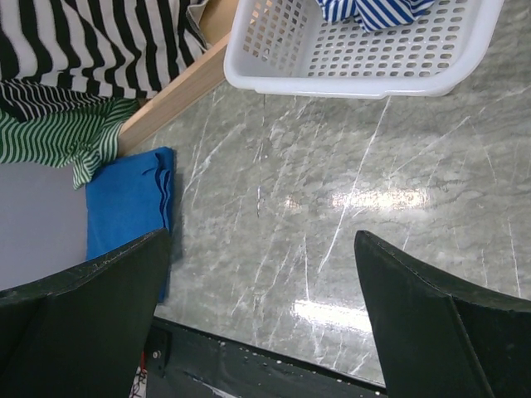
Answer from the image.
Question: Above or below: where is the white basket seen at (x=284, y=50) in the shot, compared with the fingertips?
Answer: above

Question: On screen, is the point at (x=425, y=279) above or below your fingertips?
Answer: below

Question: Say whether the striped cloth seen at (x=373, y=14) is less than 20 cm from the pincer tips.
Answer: no

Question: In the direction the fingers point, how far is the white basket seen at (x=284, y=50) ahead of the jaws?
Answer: 32.6 cm

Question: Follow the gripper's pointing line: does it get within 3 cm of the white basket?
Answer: no

